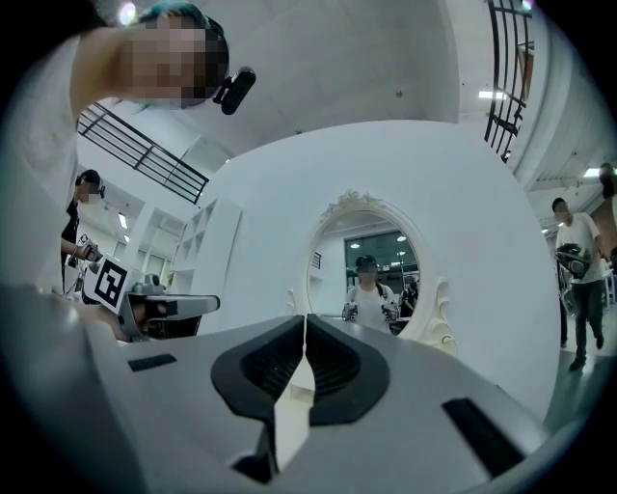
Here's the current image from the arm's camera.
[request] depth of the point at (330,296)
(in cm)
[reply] About 60.2 cm.
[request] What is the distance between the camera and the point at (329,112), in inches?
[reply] About 128.5 in.
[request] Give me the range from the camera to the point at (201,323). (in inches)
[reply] About 31.3 in.
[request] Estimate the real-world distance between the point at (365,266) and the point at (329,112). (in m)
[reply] About 4.656 m.
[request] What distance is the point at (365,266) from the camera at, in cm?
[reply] About 57.4 cm.
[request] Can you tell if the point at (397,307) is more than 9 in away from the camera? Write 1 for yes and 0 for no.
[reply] 1
